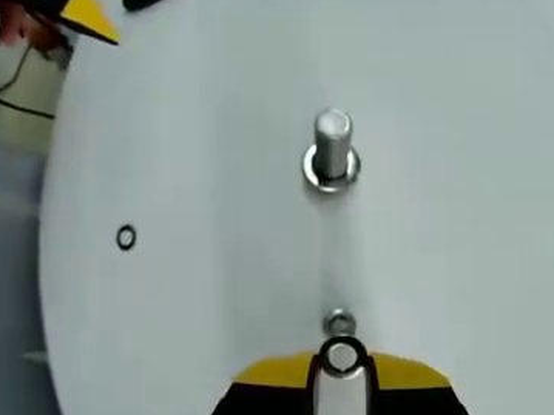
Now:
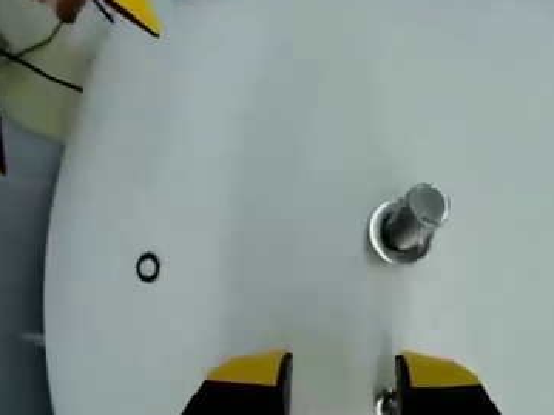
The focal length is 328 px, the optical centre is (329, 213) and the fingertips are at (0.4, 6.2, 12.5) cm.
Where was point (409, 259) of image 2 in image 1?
[343, 187]
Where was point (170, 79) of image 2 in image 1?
[131, 80]
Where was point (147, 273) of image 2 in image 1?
[126, 242]
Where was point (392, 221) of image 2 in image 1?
[318, 152]
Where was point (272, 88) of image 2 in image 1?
[217, 73]
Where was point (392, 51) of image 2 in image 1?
[321, 26]
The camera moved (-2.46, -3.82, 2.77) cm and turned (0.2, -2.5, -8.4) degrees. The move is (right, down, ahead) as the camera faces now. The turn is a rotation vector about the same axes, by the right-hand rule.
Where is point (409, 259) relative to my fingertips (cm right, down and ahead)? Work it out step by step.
In image 1: (343, 187)
Lens distortion: small
With the camera's turn undone = (343, 187) rotated by (-0.2, 2.5, 8.4) degrees = (361, 191)
Disparity in y = 191 − 259 = -68 px
Pixels from centre = 191 − 213 = -22 px
Depth = (focal length × move down − pixels from centre × move ahead) / disparity = (328 × (-3.82) − (-22) × 2.77) / (-68) = (-1252.96 − (-60.94)) / (-68) = -1192.02 / (-68) = 17.5 cm
Right of the camera = (x − centre x) × depth / focal length = (409 − 329) × 17.5 / 328 = 4.3 cm
Down from the camera = (y − centre y) × depth / focal length = (259 − 213) × 17.5 / 328 = 2.5 cm
From the fingertips = (right, down, depth) − fingertips = (4.3, 2.5, 17.5) − (0.4, 6.2, 12.5) = (3.9, -3.7, 5.0) cm
Between the fingers? no
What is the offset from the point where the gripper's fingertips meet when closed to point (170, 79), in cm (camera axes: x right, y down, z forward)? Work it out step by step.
In image 1: (131, 80)
Lens distortion: too large to triangulate
Estimated depth ≈ 22.5 cm
Right of the camera ≈ -12.7 cm
Down from the camera ≈ -10.8 cm
From the fingertips = (right, down, depth) − fingertips = (-12.7, -10.8, 22.5) − (0.4, 6.2, 12.5) = (-13.1, -17.0, 10.0) cm
Between the fingers? no
